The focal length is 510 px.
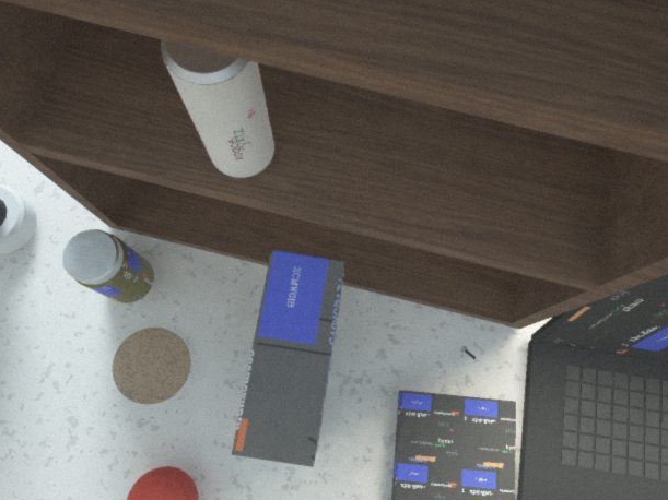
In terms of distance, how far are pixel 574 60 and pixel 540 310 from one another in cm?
34.0

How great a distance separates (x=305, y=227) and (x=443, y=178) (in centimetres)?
23.8

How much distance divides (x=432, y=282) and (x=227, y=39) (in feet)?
1.419

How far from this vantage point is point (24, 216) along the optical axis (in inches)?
24.12

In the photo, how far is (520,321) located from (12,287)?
59.8 centimetres

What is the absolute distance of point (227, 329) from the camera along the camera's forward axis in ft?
1.987

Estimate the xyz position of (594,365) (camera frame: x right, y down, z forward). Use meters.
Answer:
(0.308, 0.136, 0.586)

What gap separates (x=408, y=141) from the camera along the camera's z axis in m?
0.435

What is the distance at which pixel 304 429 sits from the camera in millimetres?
364

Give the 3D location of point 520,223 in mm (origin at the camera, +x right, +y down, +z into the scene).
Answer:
(154, -22, 415)

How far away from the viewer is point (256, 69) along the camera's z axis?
32.2cm

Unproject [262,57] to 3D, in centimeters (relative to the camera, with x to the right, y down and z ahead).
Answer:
(-3.2, -8.6, 23.4)

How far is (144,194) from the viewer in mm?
635

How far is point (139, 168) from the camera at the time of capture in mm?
424

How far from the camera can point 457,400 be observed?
55.9cm

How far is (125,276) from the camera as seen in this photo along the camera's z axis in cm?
54.1

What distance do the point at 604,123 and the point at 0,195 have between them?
64.3cm
